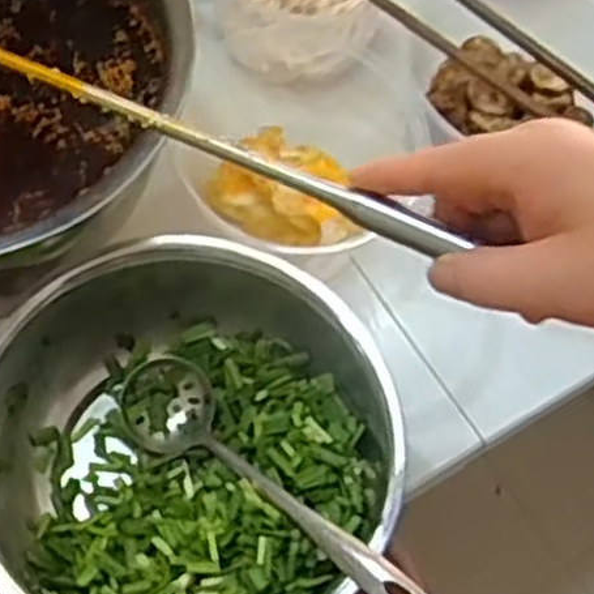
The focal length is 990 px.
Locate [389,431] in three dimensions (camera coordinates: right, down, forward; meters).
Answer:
(0.055, 0.082, 0.597)

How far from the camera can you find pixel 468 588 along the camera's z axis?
5.113 ft

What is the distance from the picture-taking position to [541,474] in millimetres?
1462

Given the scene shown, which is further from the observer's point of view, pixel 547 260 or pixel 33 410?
pixel 33 410

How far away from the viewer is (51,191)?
0.610 meters

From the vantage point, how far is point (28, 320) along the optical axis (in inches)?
23.11

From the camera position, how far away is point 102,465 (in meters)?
0.634

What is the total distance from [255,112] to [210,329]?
21.2cm

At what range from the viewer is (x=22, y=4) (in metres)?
0.659

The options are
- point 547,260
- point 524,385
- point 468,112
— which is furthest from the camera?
point 468,112

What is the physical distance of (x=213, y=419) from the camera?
2.098 feet

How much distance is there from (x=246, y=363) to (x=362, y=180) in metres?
0.260

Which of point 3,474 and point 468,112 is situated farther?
point 468,112

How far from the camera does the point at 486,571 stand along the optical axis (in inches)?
60.88

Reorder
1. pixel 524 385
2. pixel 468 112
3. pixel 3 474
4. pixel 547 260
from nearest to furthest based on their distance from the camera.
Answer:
pixel 547 260, pixel 3 474, pixel 524 385, pixel 468 112

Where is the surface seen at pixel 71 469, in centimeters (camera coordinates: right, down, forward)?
(-14.8, 11.3, 63.0)

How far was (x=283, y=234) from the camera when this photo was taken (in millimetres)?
699

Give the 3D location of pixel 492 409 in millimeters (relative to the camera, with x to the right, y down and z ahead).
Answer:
(133, 78, 681)

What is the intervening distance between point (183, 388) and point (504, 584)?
1072 millimetres

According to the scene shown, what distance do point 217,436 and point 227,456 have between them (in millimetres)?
23

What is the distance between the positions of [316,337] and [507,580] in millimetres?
1038

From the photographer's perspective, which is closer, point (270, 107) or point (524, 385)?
point (524, 385)

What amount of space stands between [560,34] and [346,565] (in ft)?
1.555
